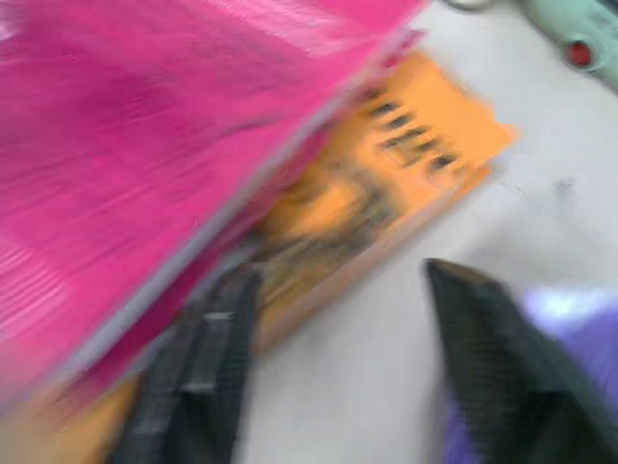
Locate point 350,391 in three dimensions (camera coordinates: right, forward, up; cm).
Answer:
(1.9, 15.2, -6.4)

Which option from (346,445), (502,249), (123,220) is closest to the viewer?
(123,220)

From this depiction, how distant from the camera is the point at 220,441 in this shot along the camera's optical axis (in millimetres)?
66

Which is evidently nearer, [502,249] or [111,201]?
[111,201]

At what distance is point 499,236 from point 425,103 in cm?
8.1

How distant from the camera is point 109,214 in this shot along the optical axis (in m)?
0.11

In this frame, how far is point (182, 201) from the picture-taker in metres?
0.11

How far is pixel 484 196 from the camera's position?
0.21m

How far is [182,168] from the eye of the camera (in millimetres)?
118

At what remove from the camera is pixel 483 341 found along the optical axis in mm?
73

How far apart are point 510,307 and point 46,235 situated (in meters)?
0.11

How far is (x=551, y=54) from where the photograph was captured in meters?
0.30

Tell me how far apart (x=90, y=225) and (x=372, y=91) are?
14.8 centimetres

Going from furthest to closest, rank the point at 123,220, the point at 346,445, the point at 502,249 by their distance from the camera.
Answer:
1. the point at 502,249
2. the point at 346,445
3. the point at 123,220

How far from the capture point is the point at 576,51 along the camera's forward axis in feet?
0.91

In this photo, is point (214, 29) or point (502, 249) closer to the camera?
point (214, 29)

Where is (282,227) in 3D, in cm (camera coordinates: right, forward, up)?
(-0.8, 15.4, 0.2)

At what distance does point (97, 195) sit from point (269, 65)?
85 mm

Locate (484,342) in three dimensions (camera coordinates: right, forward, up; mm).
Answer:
(35, 72, -21)

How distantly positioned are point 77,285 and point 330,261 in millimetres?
88

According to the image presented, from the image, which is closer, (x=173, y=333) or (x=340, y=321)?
(x=173, y=333)

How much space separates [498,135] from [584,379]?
6.46 inches

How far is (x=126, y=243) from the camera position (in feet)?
0.33
